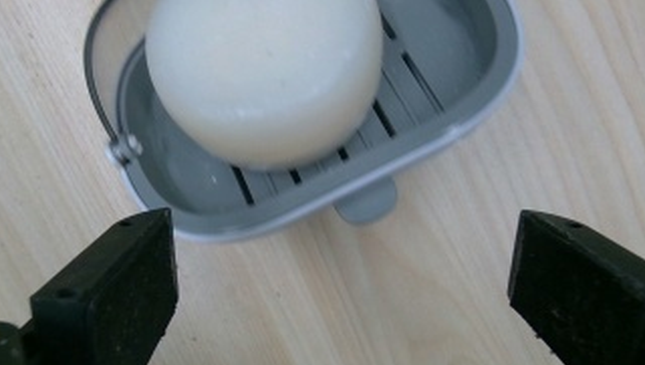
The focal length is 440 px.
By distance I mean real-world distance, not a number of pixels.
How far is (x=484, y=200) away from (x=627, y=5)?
0.325 feet

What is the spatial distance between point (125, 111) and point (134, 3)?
4.5cm

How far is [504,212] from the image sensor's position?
195mm

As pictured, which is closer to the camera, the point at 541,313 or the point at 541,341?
the point at 541,313

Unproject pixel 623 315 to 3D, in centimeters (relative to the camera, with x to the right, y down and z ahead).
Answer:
(4.7, 2.1, 6.8)

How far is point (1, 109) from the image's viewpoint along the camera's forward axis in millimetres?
178

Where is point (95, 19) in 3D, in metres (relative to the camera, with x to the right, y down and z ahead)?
(-0.092, -0.066, 0.177)

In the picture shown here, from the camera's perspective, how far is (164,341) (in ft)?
0.623

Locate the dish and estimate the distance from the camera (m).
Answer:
(486,75), 0.176 m

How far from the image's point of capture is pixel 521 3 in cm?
18.7

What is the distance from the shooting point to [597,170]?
197 millimetres

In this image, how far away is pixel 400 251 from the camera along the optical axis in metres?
0.194

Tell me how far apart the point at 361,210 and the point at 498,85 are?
0.239 ft

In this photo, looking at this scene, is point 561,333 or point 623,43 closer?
point 561,333

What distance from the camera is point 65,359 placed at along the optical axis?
0.061 meters

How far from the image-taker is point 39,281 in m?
0.185

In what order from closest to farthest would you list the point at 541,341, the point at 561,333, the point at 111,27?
the point at 561,333
the point at 111,27
the point at 541,341

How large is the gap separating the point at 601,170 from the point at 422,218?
82mm
